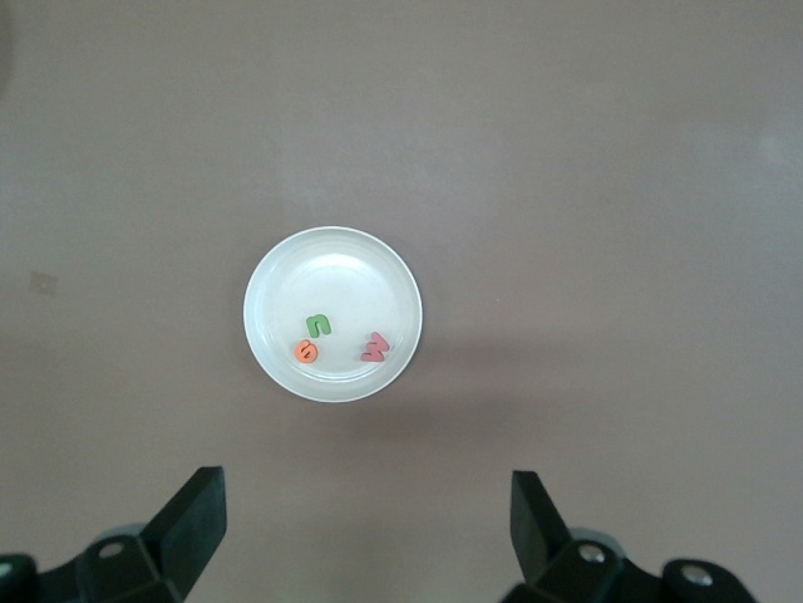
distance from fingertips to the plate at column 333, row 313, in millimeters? 409 mm
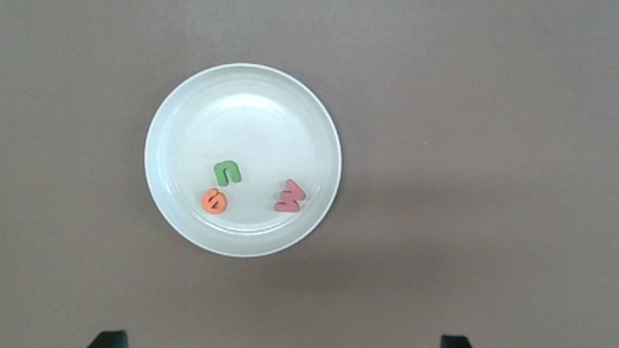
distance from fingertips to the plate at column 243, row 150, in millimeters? 404 mm
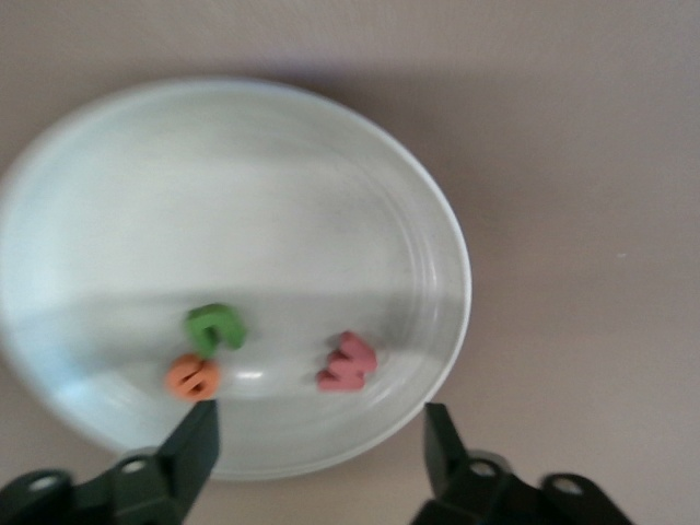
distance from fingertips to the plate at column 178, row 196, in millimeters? 112 mm
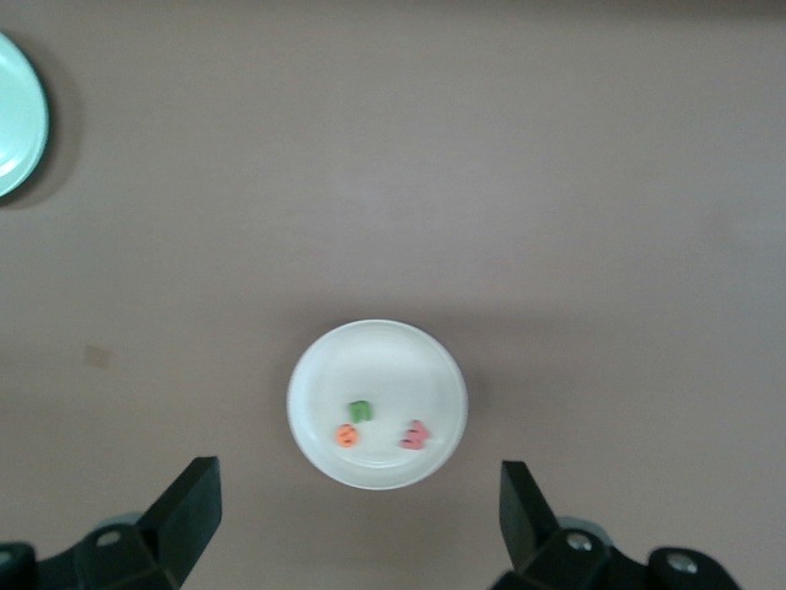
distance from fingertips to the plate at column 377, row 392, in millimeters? 395 mm
